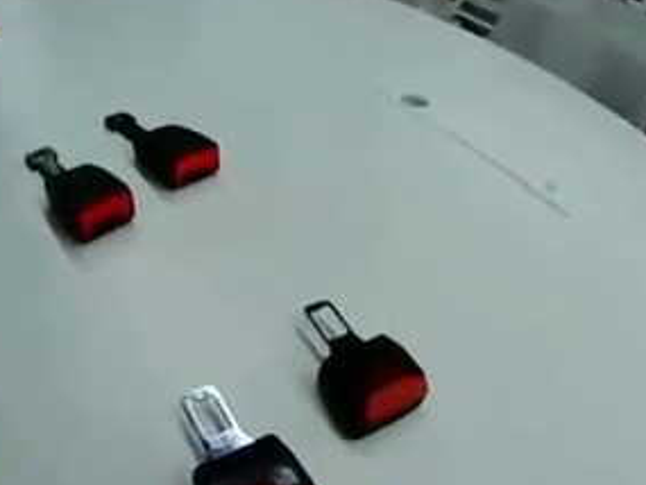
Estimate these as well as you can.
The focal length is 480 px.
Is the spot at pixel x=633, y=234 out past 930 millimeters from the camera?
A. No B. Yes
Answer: A. No
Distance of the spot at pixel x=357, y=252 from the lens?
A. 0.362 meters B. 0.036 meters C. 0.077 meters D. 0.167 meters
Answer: A. 0.362 meters
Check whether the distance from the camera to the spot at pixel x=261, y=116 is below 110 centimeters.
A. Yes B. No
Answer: A. Yes
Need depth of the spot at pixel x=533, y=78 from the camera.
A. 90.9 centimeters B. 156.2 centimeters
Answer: A. 90.9 centimeters
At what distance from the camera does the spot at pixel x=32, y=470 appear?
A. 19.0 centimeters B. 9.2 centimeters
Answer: A. 19.0 centimeters
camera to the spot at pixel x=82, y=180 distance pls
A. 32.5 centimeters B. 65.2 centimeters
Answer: A. 32.5 centimeters
